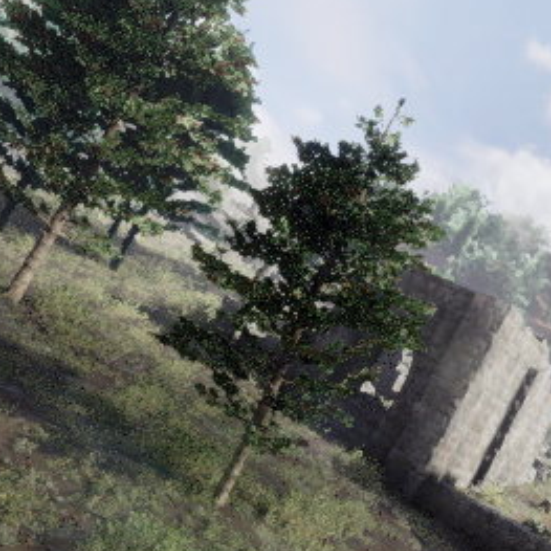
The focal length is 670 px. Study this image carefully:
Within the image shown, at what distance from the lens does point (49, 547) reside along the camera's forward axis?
29.5 feet

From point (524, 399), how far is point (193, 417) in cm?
1317

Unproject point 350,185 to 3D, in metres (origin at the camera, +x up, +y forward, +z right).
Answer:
(1.53, 12.53, 1.46)

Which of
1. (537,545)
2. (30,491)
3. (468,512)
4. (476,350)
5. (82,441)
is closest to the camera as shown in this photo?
(30,491)

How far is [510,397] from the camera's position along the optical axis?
23346 millimetres

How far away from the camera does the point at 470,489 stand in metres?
23.3

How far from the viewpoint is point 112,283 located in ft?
91.5

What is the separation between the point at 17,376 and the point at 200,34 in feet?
32.8

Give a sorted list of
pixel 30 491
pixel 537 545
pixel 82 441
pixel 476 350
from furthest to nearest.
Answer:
pixel 476 350 > pixel 537 545 > pixel 82 441 > pixel 30 491

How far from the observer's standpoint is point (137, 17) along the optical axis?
740 inches

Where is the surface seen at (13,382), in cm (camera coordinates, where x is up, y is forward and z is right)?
(-223, 1403, -492)

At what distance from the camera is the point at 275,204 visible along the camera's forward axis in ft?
38.3

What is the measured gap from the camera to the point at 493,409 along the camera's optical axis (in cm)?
2258

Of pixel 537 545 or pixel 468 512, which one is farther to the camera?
pixel 468 512

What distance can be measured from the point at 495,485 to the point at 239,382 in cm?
1215

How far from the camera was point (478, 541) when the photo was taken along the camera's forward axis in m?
18.1

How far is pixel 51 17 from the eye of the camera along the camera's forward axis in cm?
2747

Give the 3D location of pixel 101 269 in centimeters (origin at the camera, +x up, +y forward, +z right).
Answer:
(-9, 2994, -681)

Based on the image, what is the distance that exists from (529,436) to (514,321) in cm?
887

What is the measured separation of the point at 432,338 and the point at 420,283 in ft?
6.71

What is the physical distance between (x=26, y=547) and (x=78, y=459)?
3169 mm
